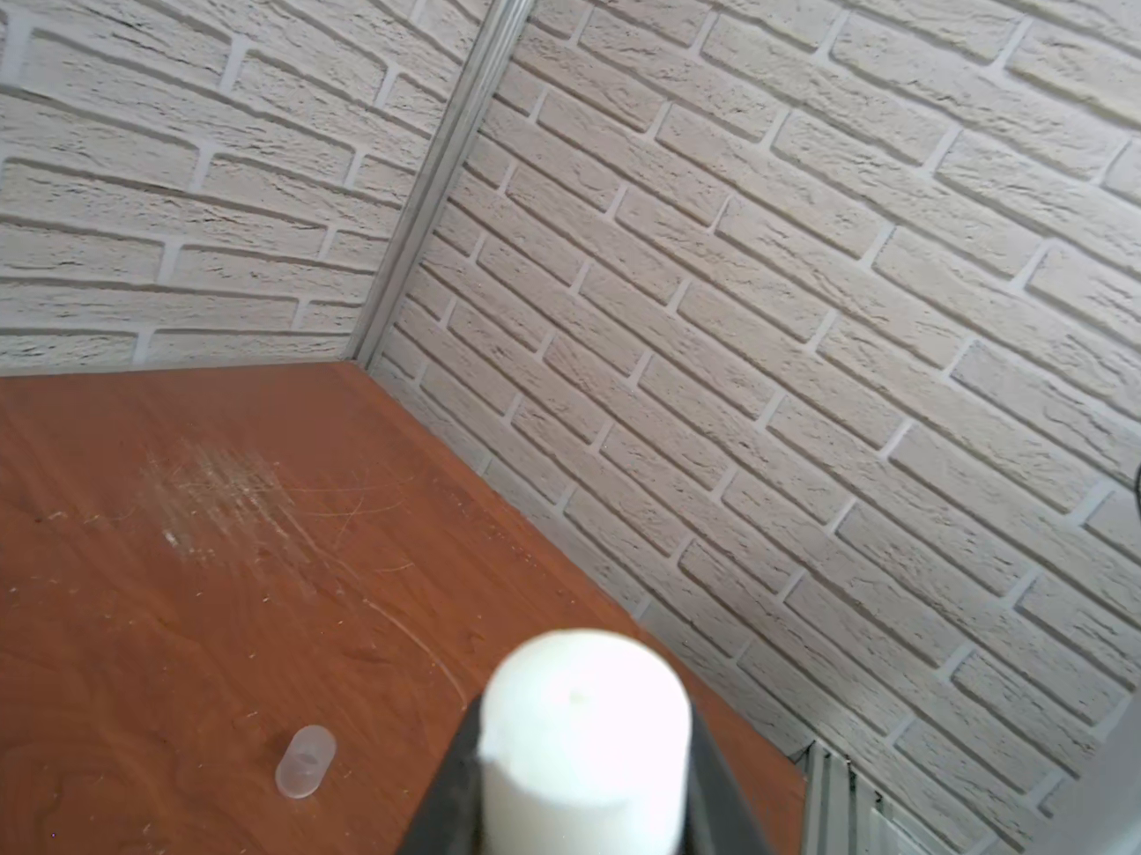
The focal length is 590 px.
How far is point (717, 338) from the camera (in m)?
0.657
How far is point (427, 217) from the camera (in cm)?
79.5
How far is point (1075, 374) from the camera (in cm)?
52.6
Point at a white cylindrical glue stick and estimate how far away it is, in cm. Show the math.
Pixel: (582, 706)
Opposite edges: (478, 757), (687, 757)
Size in pixels = 687 - 478 = 209 px
True size ≈ 2.3 cm
Distance from the camera = focal length · true size / size in pixels = 590 · 2.3 / 209 = 6.5 cm
